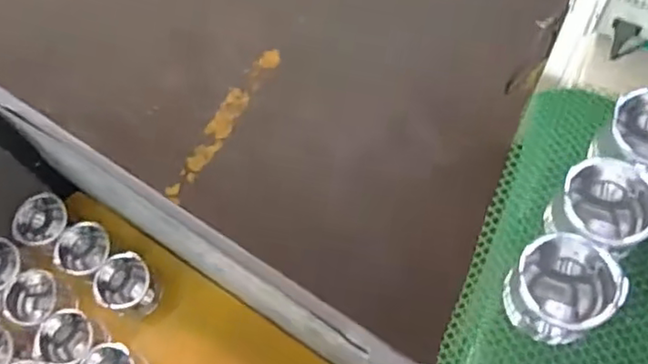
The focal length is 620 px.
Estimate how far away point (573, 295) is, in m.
0.553
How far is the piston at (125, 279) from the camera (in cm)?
102.7
